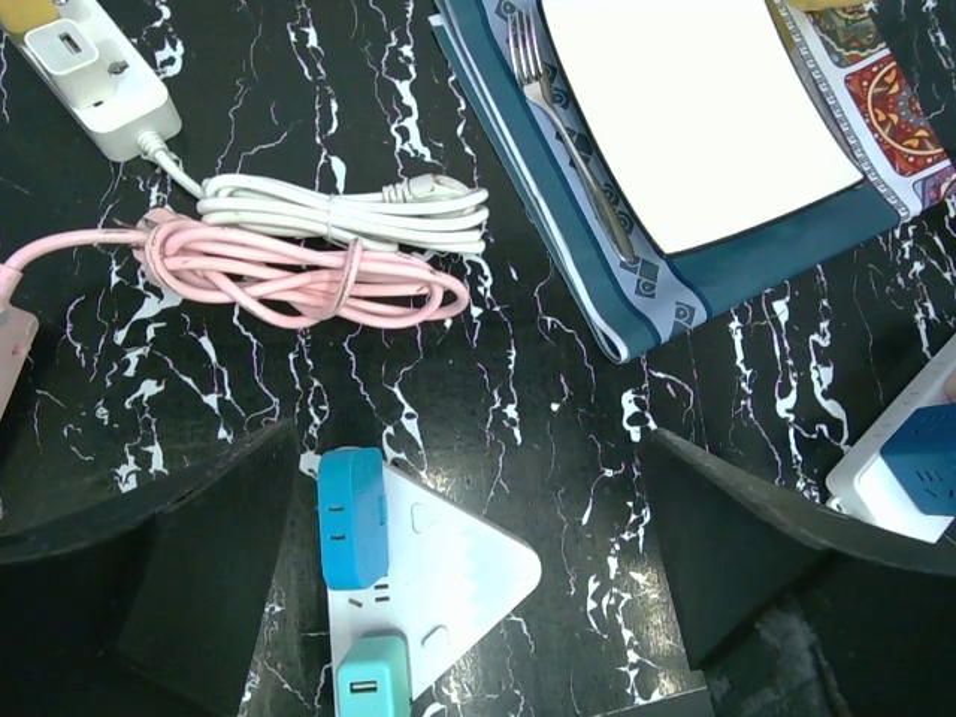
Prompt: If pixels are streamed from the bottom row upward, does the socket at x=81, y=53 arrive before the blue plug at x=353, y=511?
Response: no

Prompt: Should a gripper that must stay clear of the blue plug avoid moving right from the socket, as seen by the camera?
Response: yes

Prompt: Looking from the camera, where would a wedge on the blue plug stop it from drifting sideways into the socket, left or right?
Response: left

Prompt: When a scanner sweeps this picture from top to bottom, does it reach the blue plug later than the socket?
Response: yes

